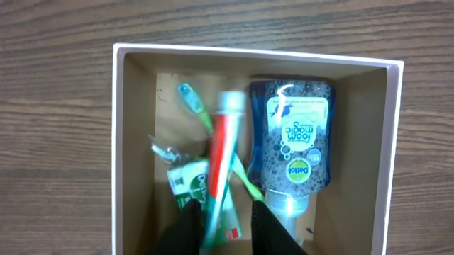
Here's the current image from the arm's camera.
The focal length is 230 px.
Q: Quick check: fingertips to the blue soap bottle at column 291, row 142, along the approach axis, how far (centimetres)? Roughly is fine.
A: 11 centimetres
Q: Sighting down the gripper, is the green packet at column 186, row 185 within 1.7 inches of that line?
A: no
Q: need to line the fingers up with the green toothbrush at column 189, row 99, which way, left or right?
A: left
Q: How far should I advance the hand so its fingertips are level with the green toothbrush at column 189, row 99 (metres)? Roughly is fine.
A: 0.16 metres
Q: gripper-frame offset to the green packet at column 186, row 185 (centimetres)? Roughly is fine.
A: 4 centimetres to the left, 7 centimetres down, 10 centimetres forward
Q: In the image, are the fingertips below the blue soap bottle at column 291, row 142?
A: yes
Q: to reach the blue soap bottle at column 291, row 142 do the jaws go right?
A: yes
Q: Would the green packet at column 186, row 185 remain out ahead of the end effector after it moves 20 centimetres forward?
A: no
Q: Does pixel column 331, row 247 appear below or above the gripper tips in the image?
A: below
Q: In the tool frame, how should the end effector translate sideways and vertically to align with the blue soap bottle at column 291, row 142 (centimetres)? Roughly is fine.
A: 6 centimetres to the right, 3 centimetres down
